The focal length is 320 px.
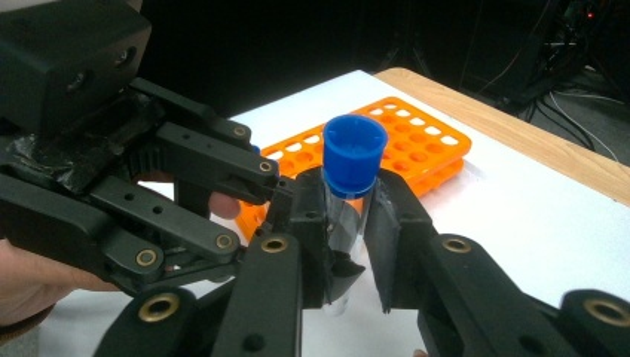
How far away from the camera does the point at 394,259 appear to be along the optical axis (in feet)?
0.255

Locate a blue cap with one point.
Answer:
(354, 152)

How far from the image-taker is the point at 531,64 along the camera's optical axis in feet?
4.357

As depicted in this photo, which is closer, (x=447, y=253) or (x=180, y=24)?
(x=447, y=253)

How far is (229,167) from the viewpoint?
133 millimetres

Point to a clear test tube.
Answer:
[345, 216]

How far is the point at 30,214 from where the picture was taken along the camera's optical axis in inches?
3.77

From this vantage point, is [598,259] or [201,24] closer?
[598,259]

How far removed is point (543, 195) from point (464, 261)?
336mm

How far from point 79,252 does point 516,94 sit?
5.591 feet

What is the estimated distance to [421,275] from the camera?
0.250 feet

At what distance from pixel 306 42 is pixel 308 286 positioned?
127.2 cm

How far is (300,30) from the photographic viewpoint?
1.184 metres

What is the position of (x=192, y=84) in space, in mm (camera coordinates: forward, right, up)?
(972, -367, 287)

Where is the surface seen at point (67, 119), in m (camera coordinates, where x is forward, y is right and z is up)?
(0.110, -0.085, 0.020)

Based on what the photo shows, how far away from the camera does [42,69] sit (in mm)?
88

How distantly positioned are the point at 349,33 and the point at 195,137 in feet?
4.620

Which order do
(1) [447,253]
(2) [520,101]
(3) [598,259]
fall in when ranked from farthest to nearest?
(2) [520,101] → (3) [598,259] → (1) [447,253]

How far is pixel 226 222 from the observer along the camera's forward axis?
0.336m
